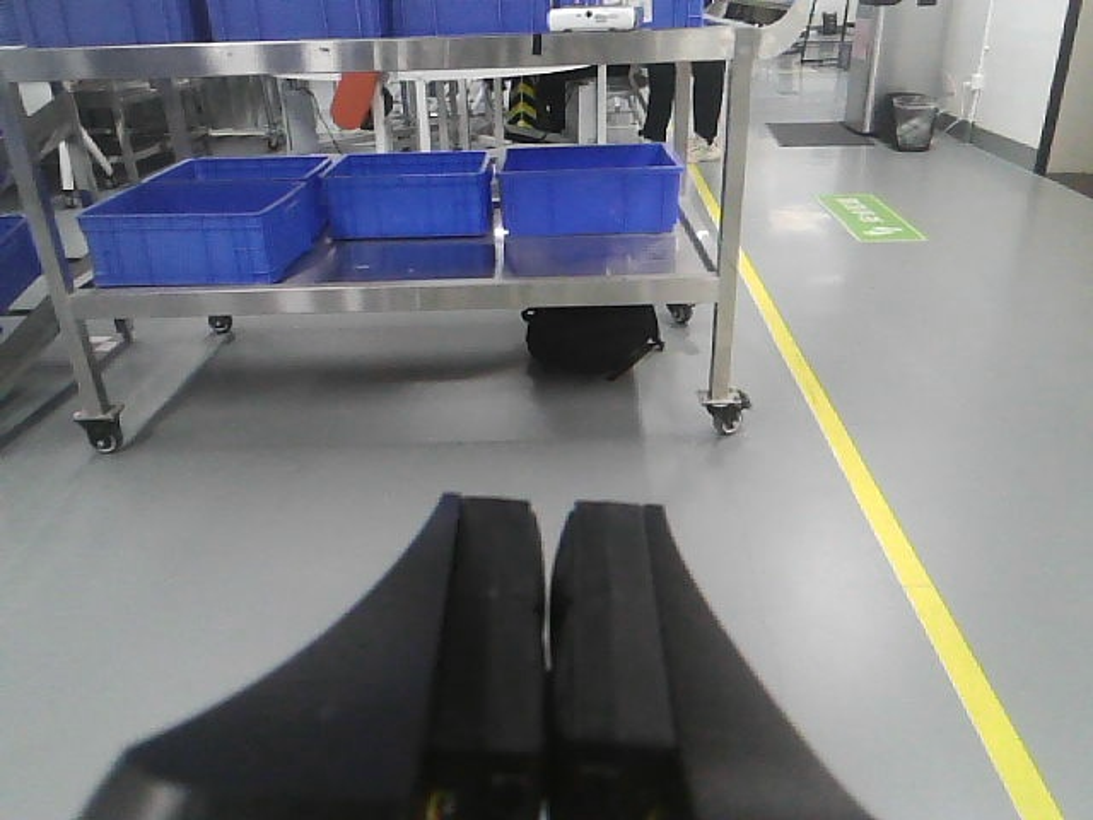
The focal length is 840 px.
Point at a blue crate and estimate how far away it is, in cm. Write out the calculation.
Pixel: (567, 188)
Endpoints: (503, 191), (679, 188)
Span in the image = √((679 - 503)² + (191 - 188)²) = 176 px
True span ≈ 42.2 cm
Distance = focal length × true span / span in the image = 840 × 42.2 / 176 = 201.4 cm
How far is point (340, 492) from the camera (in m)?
1.733
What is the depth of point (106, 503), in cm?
171.2
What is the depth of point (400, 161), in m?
2.238
